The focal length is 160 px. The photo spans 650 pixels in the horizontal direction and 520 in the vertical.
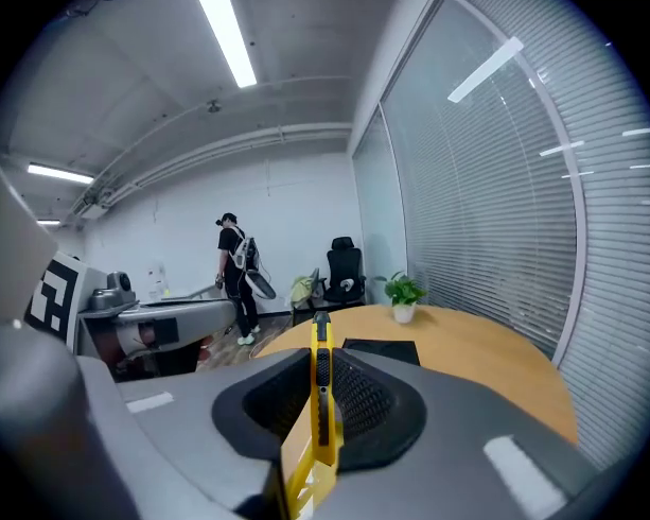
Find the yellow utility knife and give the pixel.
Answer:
(322, 404)

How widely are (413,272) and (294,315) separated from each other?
6.104ft

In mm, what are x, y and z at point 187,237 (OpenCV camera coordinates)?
(-2489, -435, 2351)

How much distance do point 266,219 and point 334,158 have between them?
4.918ft

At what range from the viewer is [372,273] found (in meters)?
2.085

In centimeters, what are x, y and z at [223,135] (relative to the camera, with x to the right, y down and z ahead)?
(-171.9, -214.8, 206.4)

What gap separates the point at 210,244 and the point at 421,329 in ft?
10.000

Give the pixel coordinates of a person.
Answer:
(234, 270)

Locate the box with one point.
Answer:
(382, 351)

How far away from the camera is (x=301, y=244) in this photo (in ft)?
8.223

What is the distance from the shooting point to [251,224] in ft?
7.993

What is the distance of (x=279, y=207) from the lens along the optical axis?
244.6 cm

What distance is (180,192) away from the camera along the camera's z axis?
227.8 cm

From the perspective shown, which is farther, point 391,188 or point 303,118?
point 303,118

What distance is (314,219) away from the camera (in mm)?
2482

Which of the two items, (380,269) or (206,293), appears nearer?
(380,269)

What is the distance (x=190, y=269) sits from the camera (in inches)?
94.10

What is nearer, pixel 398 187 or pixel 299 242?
pixel 398 187

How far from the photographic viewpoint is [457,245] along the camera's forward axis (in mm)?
711

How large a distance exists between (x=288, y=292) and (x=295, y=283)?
11.76 inches
